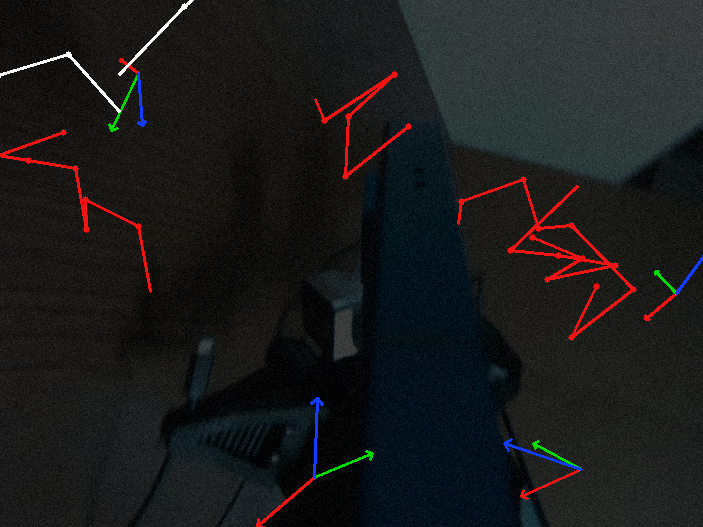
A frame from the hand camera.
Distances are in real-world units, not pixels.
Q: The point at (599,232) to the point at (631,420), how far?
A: 15.0 inches
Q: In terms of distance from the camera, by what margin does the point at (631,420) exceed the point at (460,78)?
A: 8.9 inches
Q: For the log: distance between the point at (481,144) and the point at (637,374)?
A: 22.0 inches
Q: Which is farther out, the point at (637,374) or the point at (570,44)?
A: the point at (637,374)
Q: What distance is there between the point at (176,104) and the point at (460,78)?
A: 20.3 inches
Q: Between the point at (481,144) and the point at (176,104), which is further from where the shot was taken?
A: the point at (481,144)
